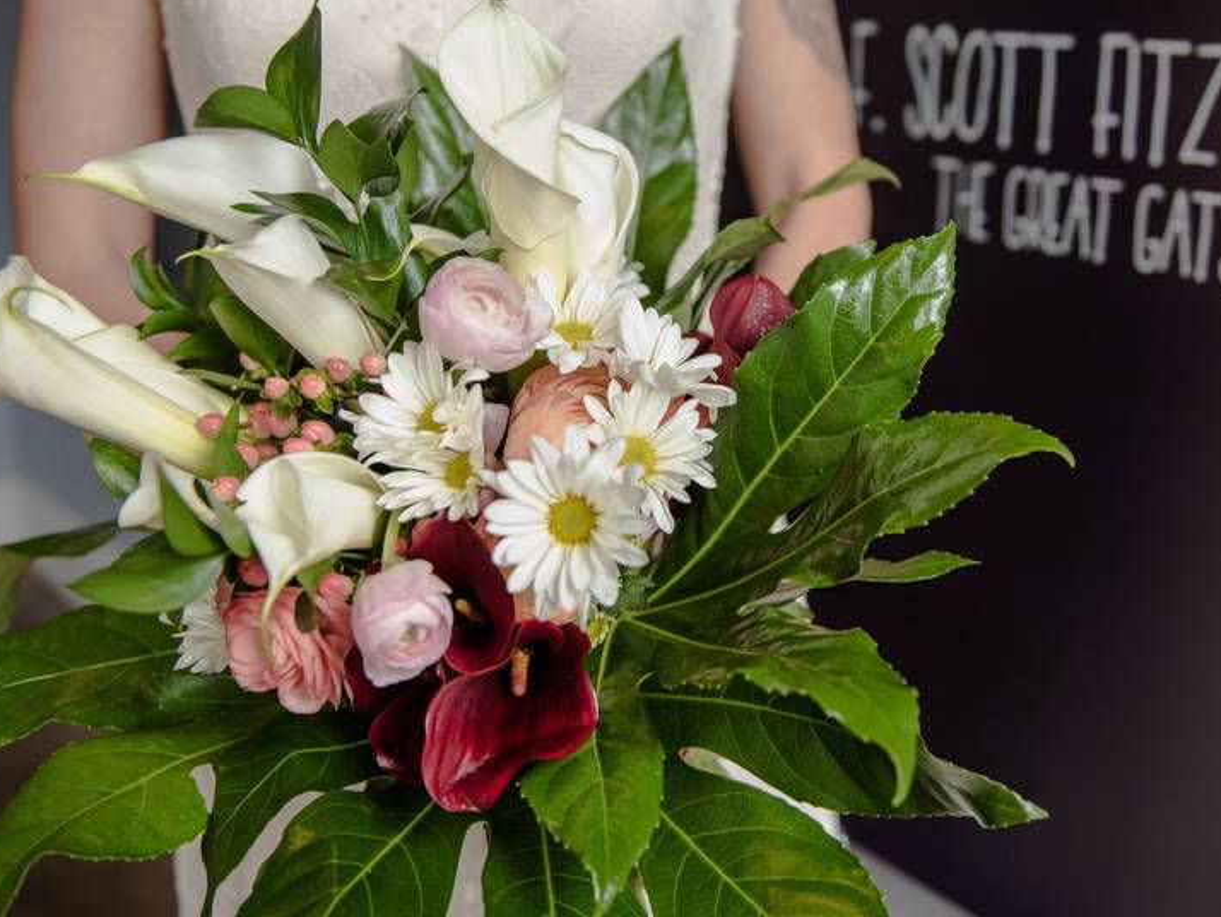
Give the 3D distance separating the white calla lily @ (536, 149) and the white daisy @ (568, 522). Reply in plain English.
Around 0.135 meters, point to point.

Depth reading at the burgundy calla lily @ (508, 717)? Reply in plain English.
About 0.775 meters.

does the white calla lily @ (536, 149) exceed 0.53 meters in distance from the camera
Yes.

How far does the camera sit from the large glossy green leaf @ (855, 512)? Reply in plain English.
I'd say 0.790 meters.

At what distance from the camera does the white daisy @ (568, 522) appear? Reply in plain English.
I'd say 0.763 meters.

